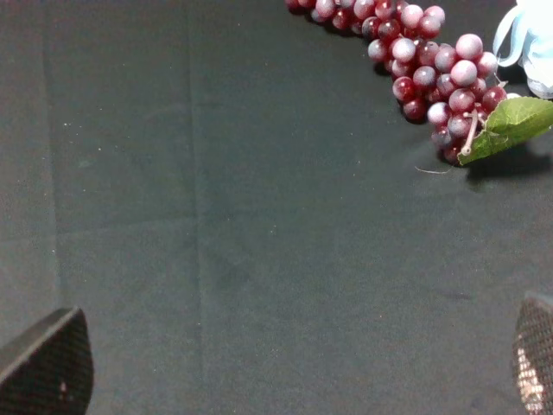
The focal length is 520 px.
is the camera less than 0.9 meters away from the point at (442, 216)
Yes
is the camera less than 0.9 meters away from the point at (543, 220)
Yes
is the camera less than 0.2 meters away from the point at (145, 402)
No
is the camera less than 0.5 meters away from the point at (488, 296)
Yes
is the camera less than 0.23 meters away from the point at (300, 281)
No
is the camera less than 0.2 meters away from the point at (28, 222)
No
